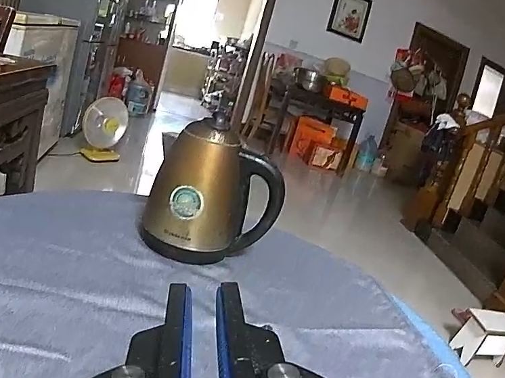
Input: Grasp planning: width of the kettle @ (193, 216)? Measure in cm.
Output: 22.5 cm
Input: Any idea how far the grey cloth @ (28, 296) is from the kettle @ (193, 216)? Measure in cm.
Output: 27.4 cm
Input: How do the grey cloth @ (28, 296) and the kettle @ (193, 216) compare, which is closer to the camera?
Output: the grey cloth
